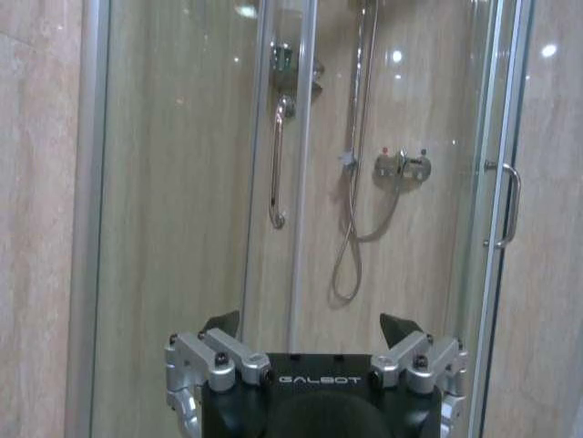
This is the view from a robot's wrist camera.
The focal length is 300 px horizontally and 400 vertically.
Need to know the nearer one: the surface at 187,224 or the surface at 557,366. Tell me briefly.
The surface at 187,224, by the look of it.
Need to know the nearer one: the surface at 509,378 or the surface at 273,132. Tell me briefly.
The surface at 273,132, by the look of it.
Need to know the nearer one: the surface at 50,97 or the surface at 446,65. Tell me briefly.
The surface at 50,97, by the look of it.
